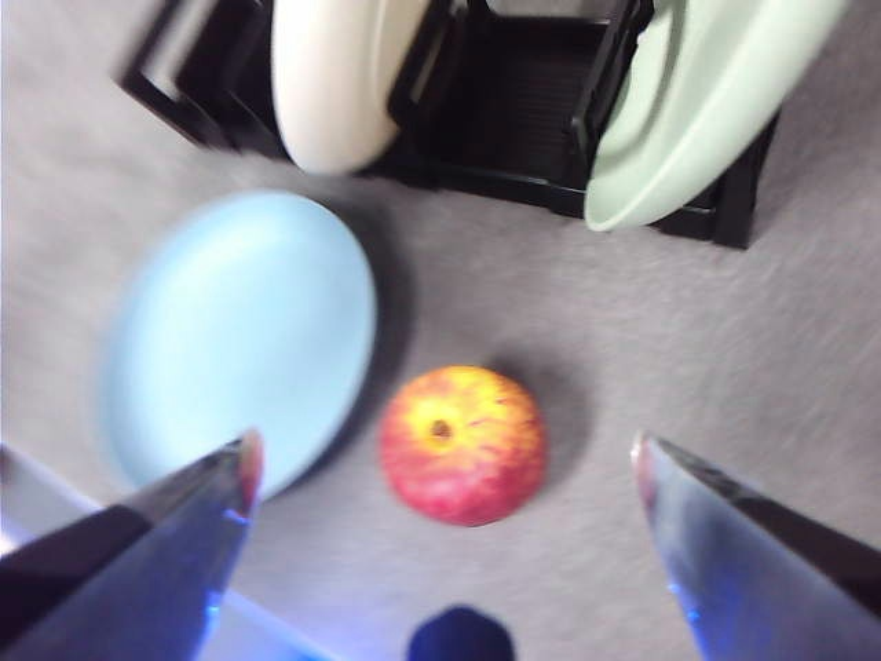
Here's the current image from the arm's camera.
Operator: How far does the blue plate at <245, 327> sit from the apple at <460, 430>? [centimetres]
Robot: Around 20.0 centimetres, point to point.
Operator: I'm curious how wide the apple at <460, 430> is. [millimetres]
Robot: 70 millimetres or so.
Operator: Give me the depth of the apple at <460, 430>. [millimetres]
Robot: About 256 millimetres from the camera.
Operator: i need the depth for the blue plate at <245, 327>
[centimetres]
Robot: 39.7 centimetres from the camera.
